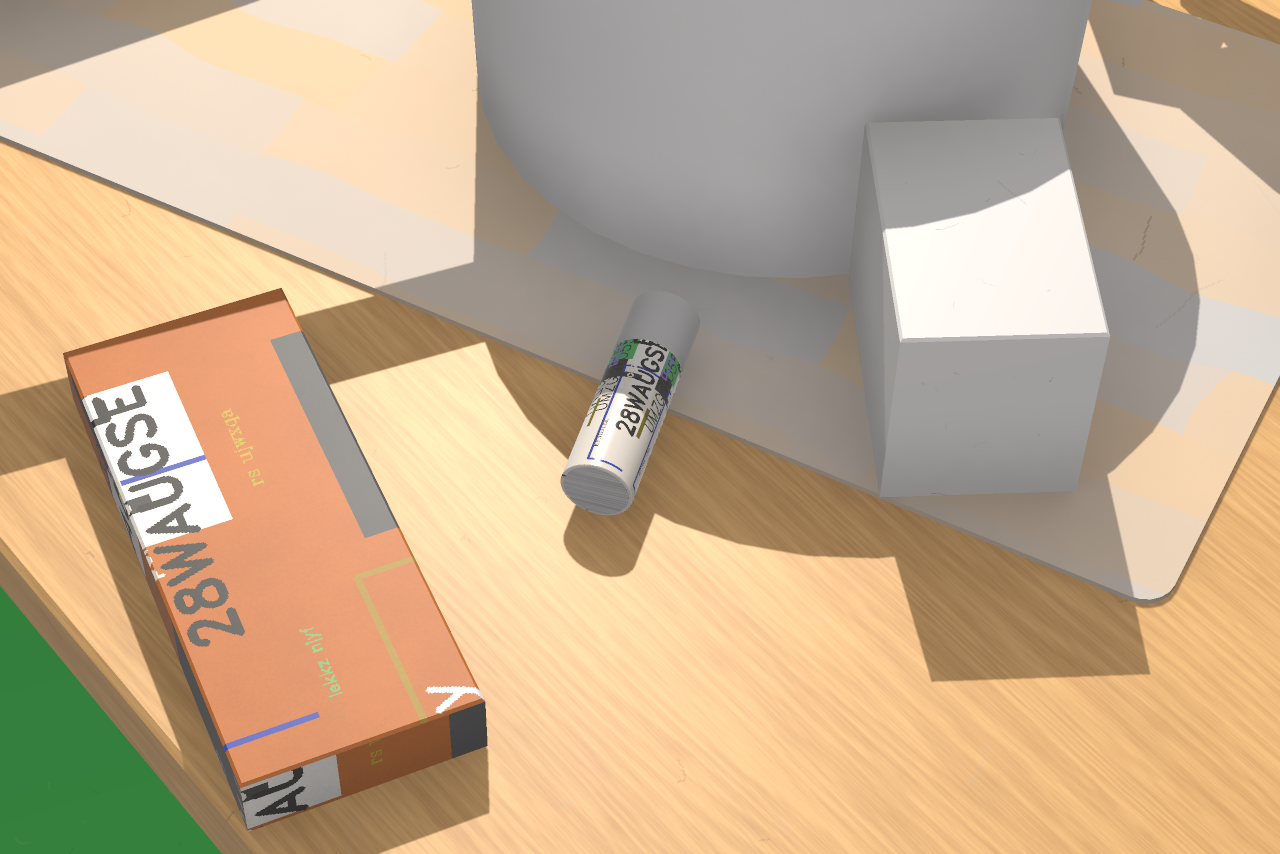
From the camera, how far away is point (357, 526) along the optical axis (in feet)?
2.290

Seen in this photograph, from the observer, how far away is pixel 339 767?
0.656 metres

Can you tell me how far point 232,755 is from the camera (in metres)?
0.649

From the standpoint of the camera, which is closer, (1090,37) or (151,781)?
(1090,37)

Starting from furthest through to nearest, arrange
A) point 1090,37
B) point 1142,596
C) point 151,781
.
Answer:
point 151,781 → point 1090,37 → point 1142,596

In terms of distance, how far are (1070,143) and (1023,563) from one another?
0.564 ft

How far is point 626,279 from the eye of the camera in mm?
788

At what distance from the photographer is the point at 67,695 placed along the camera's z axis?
163.2 cm

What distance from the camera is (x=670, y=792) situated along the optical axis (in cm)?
67.0

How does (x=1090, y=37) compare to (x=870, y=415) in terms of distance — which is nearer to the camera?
(x=870, y=415)

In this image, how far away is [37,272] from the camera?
78.9cm

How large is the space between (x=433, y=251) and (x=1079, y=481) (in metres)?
0.208

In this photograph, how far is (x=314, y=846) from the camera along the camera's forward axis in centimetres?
65.8

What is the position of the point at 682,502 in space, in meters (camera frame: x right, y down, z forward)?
(0.012, 0.021, 0.733)

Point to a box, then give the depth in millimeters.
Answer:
(974, 307), 691 millimeters

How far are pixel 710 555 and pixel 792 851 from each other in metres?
0.097

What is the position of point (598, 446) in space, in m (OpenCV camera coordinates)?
(-0.011, 0.005, 0.716)

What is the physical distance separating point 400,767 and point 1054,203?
23.6cm
